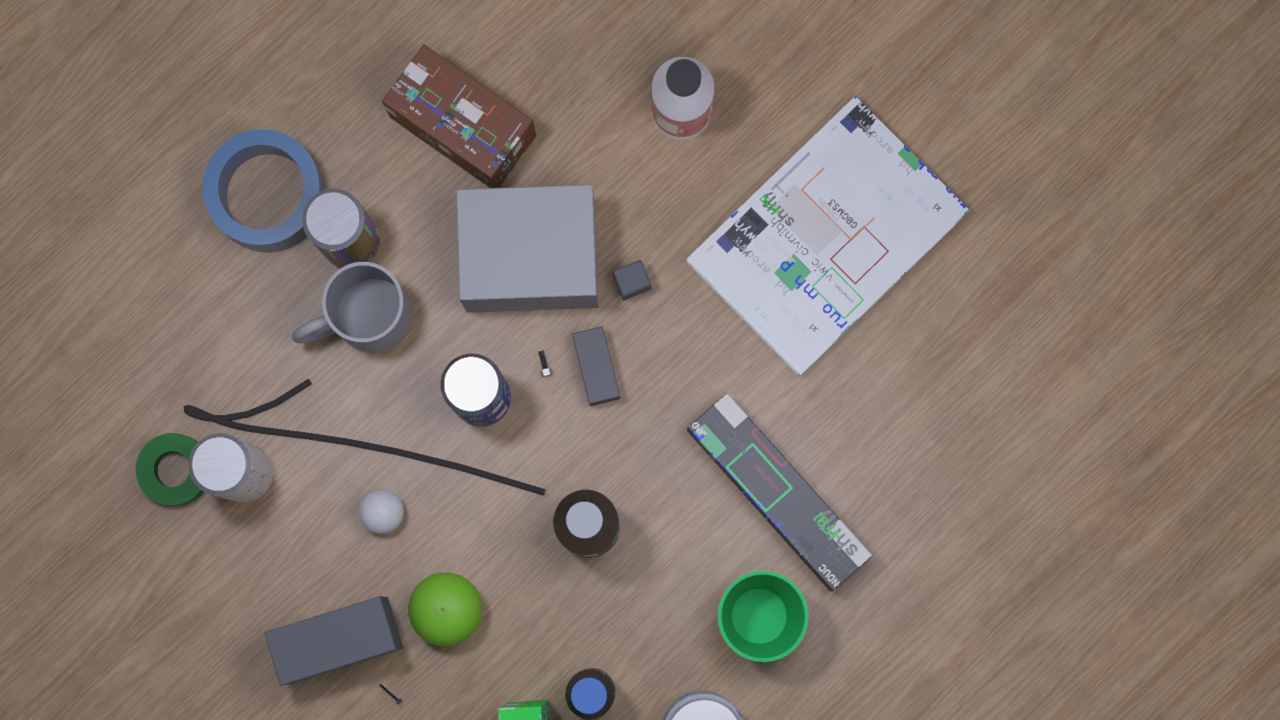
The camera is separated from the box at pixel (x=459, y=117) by 2.23m.
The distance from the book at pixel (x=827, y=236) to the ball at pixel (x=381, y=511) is 0.47m.
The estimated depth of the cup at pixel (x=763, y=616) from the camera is 2.25m.
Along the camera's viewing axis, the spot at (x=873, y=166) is 2.28m out.
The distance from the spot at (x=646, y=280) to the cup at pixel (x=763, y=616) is 0.32m.
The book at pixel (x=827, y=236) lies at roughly 2.27m from the camera.
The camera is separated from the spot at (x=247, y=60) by 2.31m.
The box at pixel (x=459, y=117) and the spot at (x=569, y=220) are 0.14m apart.
